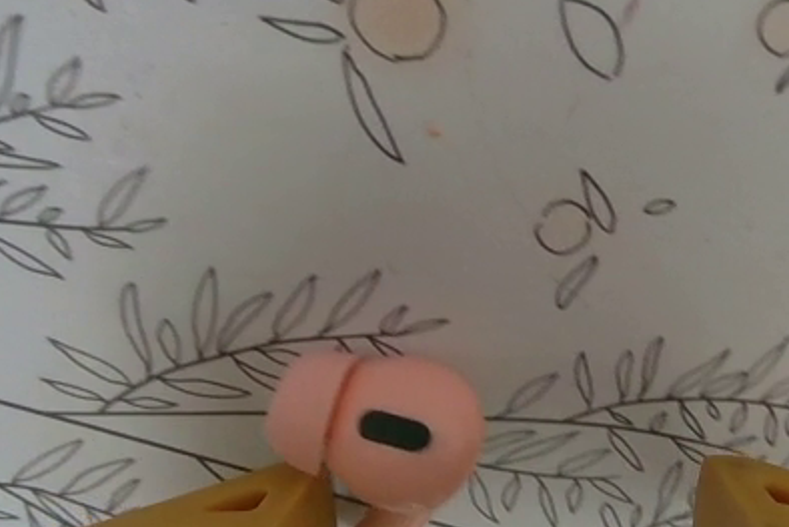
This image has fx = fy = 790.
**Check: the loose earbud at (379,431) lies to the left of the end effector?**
yep

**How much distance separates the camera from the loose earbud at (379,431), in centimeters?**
8 cm from the camera.

